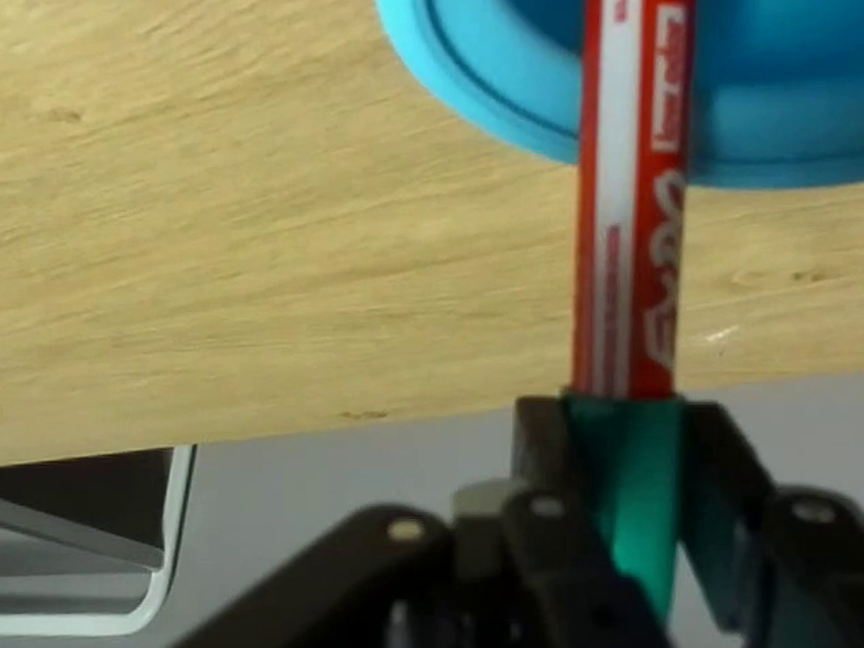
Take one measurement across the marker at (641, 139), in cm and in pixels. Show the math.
Actual size ≈ 1.7 cm
Edge pixels: (579, 136), (689, 142)
Apparent size = √((689 - 579)² + (142 - 136)²) = 110 px
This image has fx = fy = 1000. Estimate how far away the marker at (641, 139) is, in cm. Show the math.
Depth = focal length · actual size / apparent size = 1000 · 1.7 / 110 = 15.5 cm
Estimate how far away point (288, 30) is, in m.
0.253
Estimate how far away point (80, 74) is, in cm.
27.4
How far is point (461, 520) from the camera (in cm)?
13.3
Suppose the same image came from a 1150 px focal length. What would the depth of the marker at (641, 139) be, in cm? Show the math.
Depth = focal length · actual size / apparent size = 1150 · 1.7 / 110 = 17.8 cm
